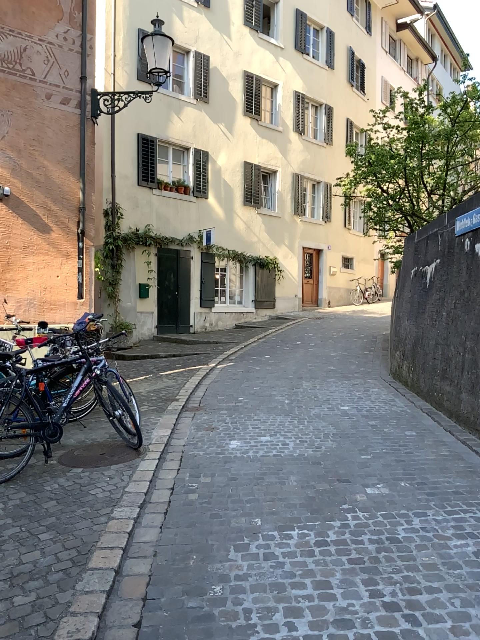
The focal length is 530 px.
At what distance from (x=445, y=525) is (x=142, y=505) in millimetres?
1874

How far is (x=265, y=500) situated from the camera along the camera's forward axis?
3.54m

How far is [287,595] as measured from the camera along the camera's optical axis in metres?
2.45

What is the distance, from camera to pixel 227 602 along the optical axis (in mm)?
2400

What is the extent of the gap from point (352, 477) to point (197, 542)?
1.44m

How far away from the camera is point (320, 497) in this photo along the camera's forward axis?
11.7 feet

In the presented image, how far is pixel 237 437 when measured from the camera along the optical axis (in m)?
4.94

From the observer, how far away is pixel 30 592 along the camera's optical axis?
8.03 feet

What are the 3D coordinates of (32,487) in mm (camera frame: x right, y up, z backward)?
(-1500, -1218, -3838)

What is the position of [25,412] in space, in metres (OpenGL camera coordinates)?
(-1.71, -0.75, -4.23)

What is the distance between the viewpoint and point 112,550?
2.84 m

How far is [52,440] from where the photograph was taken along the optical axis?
14.4 ft

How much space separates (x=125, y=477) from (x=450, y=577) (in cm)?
230

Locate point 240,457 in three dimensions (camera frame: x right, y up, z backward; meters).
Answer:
(-0.01, -1.15, -4.39)

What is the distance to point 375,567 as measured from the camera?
2680mm
